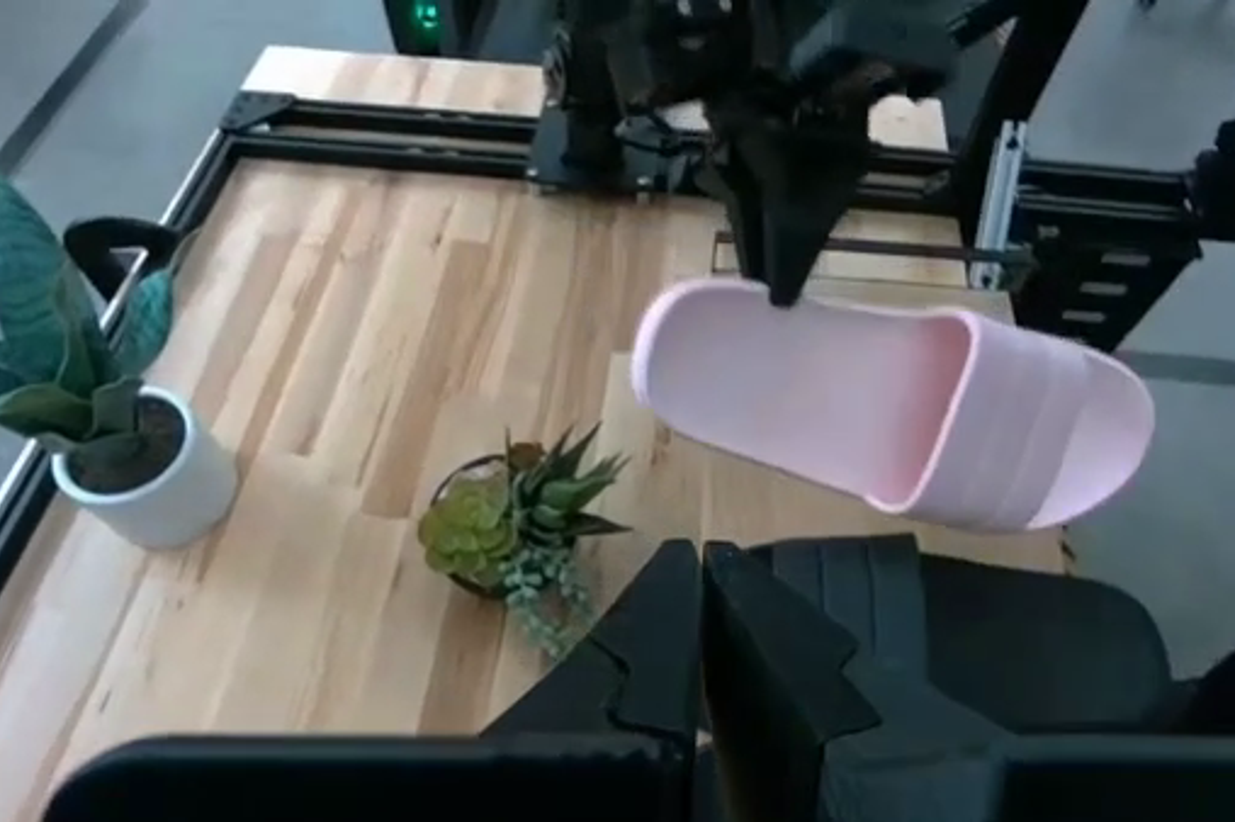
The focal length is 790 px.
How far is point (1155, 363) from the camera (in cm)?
184.5
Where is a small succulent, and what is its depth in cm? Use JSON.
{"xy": [27, 397], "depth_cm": 42.0}
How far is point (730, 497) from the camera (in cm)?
61.2
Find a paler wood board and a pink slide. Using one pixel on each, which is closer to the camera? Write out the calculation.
Paler wood board: at (409, 305), depth ≈ 71.1 cm
Pink slide: at (757, 375), depth ≈ 34.5 cm
Comparison: 34.5 < 71.1
Answer: pink slide
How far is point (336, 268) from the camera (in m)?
0.733
